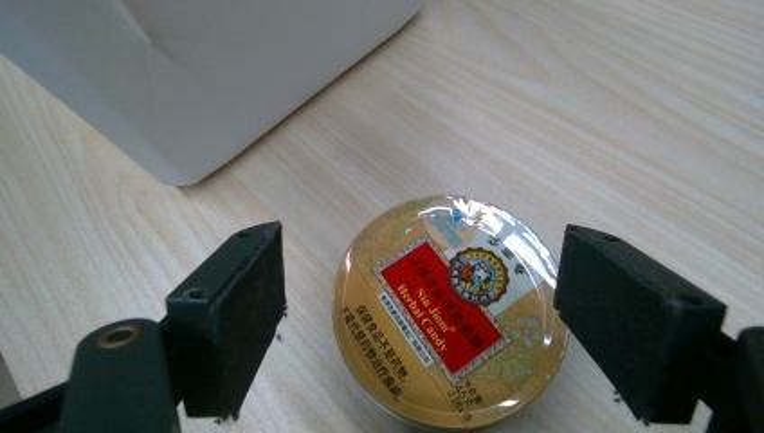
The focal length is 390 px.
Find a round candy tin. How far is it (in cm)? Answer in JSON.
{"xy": [453, 331], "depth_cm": 11.1}
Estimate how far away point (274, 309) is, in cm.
9.0
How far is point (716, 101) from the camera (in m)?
0.169
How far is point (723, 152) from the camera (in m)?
0.158
